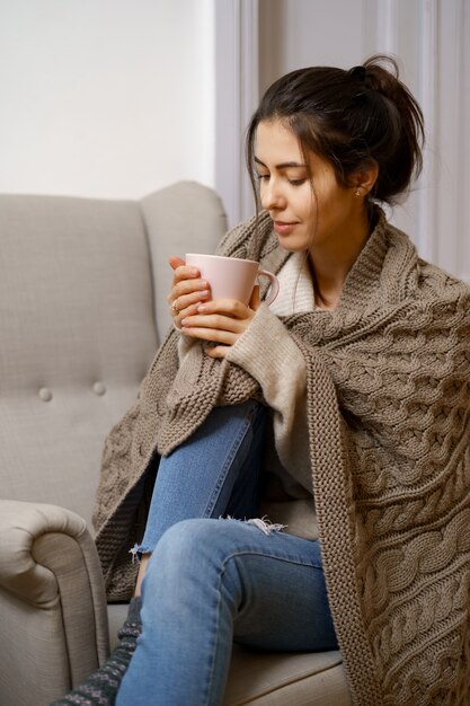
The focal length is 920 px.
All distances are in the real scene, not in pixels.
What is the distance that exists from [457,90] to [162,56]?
0.89m

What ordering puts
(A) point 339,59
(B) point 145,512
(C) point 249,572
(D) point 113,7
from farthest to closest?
(A) point 339,59 → (D) point 113,7 → (B) point 145,512 → (C) point 249,572

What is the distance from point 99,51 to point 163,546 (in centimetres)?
118

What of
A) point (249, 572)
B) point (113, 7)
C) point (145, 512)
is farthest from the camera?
point (113, 7)

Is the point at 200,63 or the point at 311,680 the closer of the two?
the point at 311,680

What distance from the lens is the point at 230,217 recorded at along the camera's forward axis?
6.70ft

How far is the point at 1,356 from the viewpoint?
62.2 inches

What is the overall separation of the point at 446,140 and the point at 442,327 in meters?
1.26

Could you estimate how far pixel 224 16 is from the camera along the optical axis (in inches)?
77.2

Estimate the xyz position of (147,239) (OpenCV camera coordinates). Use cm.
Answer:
(-17, -22, 178)

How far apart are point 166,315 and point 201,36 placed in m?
0.66

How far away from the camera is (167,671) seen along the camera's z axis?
0.98m

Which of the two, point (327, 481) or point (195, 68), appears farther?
point (195, 68)

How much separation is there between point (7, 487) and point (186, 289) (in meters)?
0.54

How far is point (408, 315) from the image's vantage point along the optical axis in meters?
1.27

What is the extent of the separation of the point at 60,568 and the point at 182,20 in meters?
1.29

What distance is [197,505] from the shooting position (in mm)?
1165

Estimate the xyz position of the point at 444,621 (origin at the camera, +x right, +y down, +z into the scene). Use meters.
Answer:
(0.28, 0.36, 1.24)

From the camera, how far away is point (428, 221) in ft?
7.95

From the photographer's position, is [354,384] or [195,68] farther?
[195,68]

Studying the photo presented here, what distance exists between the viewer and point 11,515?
3.68 feet

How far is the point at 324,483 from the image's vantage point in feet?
3.82

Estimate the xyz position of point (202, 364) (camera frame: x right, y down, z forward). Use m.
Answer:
(-0.04, 0.02, 1.20)
